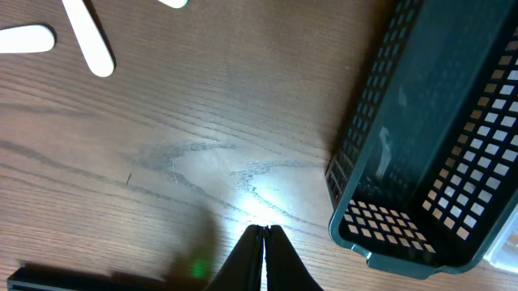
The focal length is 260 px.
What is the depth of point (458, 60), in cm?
24.2
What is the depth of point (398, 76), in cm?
16.9
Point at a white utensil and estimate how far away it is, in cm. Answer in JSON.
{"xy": [95, 52], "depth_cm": 24.1}
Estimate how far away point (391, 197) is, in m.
0.282
